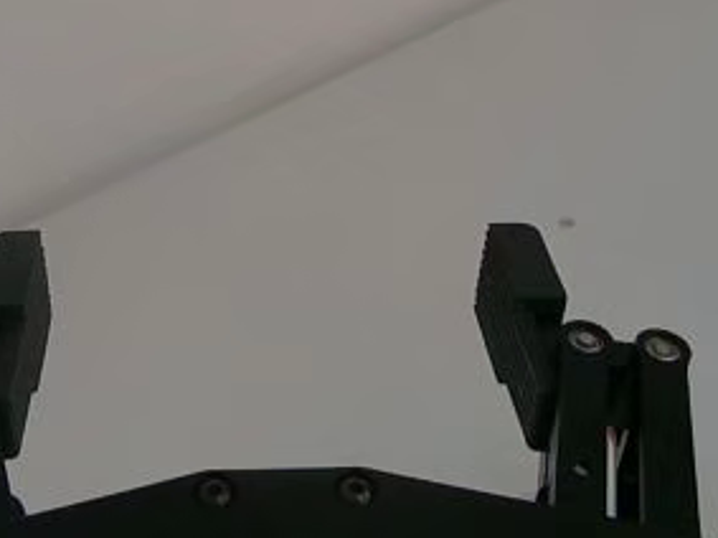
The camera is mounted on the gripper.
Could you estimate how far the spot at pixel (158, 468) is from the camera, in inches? 10.7 inches
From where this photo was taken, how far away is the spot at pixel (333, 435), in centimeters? 28.0 centimeters
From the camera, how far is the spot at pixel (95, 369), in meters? 0.303 meters
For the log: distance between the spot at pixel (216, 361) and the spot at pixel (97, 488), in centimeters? 5.4 centimeters
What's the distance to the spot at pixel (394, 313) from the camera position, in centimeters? 31.7 centimeters
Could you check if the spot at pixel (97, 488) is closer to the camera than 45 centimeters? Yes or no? yes
